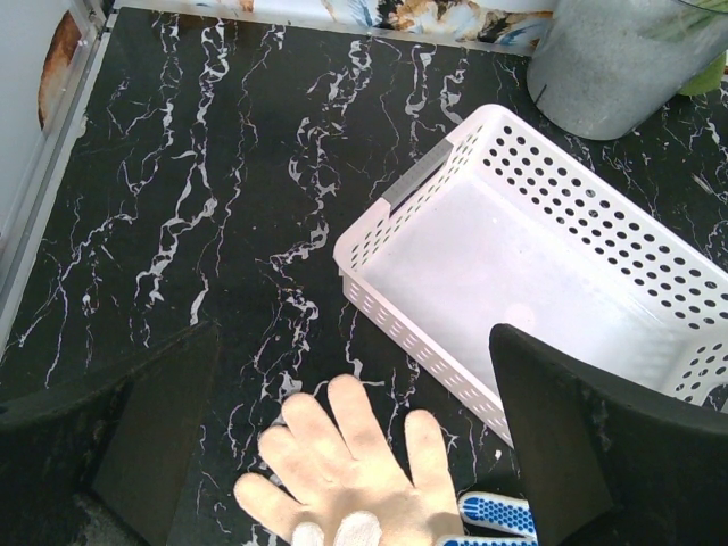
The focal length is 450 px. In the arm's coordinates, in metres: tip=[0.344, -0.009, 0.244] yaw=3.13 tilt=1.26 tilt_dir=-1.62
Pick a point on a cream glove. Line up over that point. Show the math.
Cream glove: pixel (337, 474)
Where the gripper would land: (322, 407)
Offset right in the image ~ 0.014 m
Offset up in the image ~ -0.050 m
Image right, in the arm's axes = (cos(yaw), sin(yaw)) = (cos(3.13), sin(3.13)) = (-1.000, 0.012)
Image up, in the arm's axes = (-sin(yaw), cos(yaw)) = (-0.012, -1.000)
Move = offset right * image right + offset up * image up = 0.014 * (-1.000, 0.012) + (-0.050) * (-0.012, -1.000) = (-0.013, 0.050) m
Target = tip + move = (0.344, -0.009) + (-0.013, 0.050) = (0.331, 0.041) m
Length of the move = sqrt((-0.013)**2 + 0.050**2) = 0.052 m
Lined up before moving (within 0.02 m)? 0.052 >= 0.02, so no
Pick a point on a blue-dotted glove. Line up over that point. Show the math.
Blue-dotted glove: pixel (489, 511)
Where the gripper would land: (322, 407)
Offset right in the image ~ 0.129 m
Offset up in the image ~ -0.075 m
Image right, in the arm's axes = (cos(yaw), sin(yaw)) = (cos(3.13), sin(3.13)) = (-1.000, 0.012)
Image up, in the arm's axes = (-sin(yaw), cos(yaw)) = (-0.012, -1.000)
Move = offset right * image right + offset up * image up = 0.129 * (-1.000, 0.012) + (-0.075) * (-0.012, -1.000) = (-0.128, 0.077) m
Target = tip + move = (0.344, -0.009) + (-0.128, 0.077) = (0.216, 0.068) m
Length of the move = sqrt((-0.128)**2 + 0.077**2) = 0.149 m
Lined up before moving (within 0.02 m)? 0.149 >= 0.02, so no
